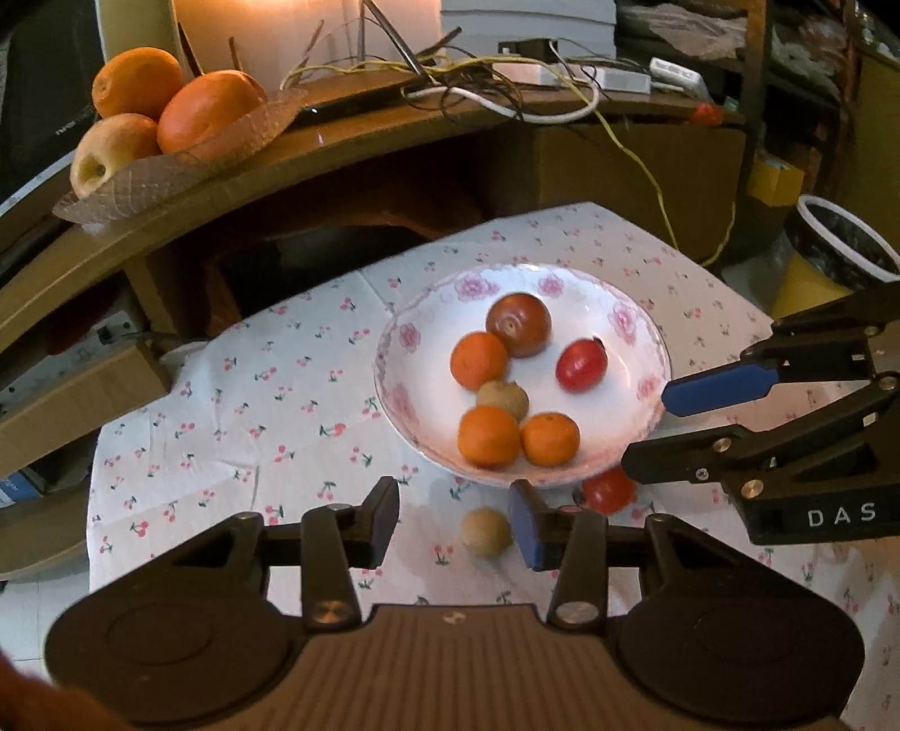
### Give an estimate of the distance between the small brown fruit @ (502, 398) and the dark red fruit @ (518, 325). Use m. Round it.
0.05 m

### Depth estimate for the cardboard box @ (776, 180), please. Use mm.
726 mm

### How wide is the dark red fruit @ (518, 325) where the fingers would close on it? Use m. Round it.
0.04 m

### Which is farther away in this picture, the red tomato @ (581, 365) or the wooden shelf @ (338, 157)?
the wooden shelf

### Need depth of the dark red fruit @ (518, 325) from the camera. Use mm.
256 mm

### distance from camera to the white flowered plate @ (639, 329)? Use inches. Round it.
10 in

